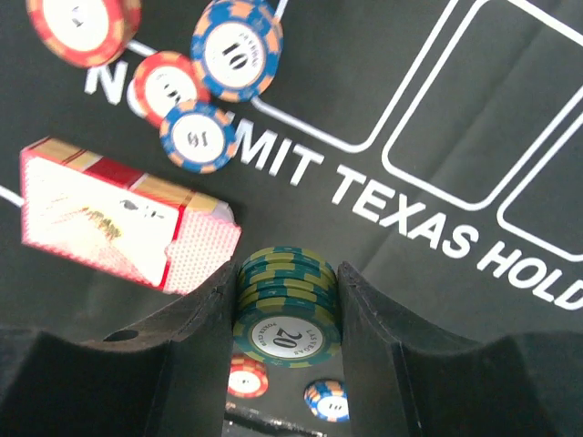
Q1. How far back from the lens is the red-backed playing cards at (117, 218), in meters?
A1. Approximately 0.203 meters.

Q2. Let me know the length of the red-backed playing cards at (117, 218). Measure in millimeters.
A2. Approximately 122 millimeters.

